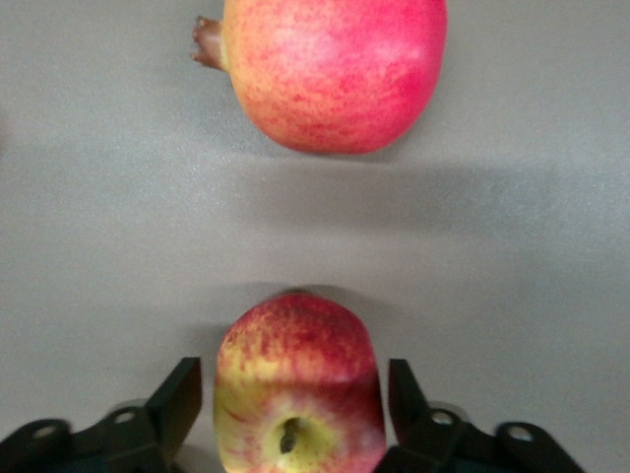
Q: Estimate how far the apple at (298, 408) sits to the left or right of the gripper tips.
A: It's 0.004 m right.
